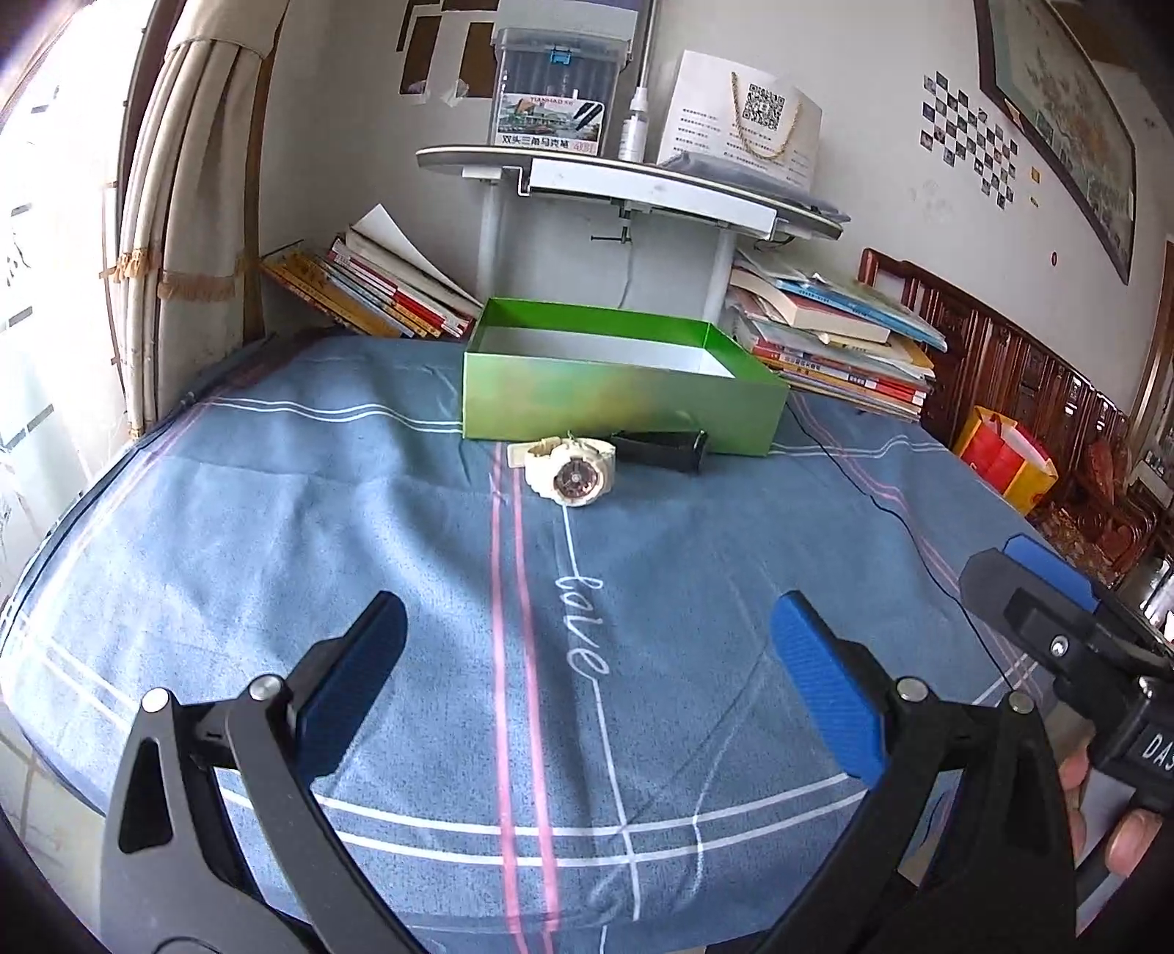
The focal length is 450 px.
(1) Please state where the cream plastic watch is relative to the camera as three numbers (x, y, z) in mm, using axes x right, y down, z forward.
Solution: (-9, 4, 292)
